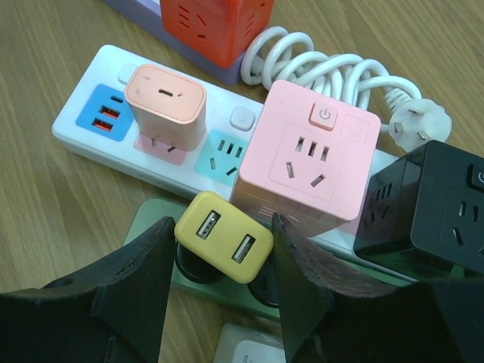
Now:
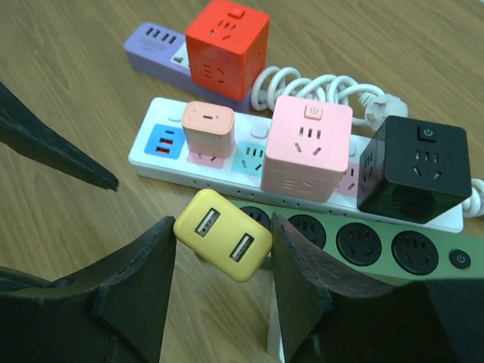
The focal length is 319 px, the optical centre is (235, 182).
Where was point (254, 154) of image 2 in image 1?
[228, 152]
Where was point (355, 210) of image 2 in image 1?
[349, 251]
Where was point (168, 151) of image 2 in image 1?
[111, 128]
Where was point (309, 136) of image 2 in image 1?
[310, 155]
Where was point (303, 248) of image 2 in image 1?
on the gripper
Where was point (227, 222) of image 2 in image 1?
moved
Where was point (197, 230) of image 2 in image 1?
moved
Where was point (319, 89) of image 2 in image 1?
[335, 73]
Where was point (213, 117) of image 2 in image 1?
[173, 94]
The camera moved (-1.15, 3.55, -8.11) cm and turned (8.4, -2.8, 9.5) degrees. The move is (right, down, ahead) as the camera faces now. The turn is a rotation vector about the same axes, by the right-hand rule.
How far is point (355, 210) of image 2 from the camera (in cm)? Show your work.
Match in image 1: (349, 251)
Lens distortion: small
Corrected for the turn = (349, 251) rotated by (-8.4, 2.8, -9.5) degrees = (386, 281)
Parallax in y = 281 - 210 = 71 px
Pixels from centre = 281 - 182 = 99 px
Depth = (focal length × move down - pixels from centre × move ahead) / parallax = (319 × 3.55 - 99 × (-8.11)) / 71 = (1132.45 - (-802.89)) / 71 = 1935.34 / 71 = 27.3 cm
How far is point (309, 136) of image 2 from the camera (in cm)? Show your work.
Match in image 1: (310, 155)
Lens distortion: small
Corrected for the turn = (310, 155) rotated by (-8.4, 2.8, -9.5) degrees = (325, 188)
Parallax in y = 188 - 136 = 52 px
Pixels from centre = 188 - 182 = 6 px
Depth = (focal length × move down - pixels from centre × move ahead) / parallax = (319 × 3.55 - 6 × (-8.11)) / 52 = (1132.45 - (-48.66)) / 52 = 1181.11 / 52 = 22.7 cm
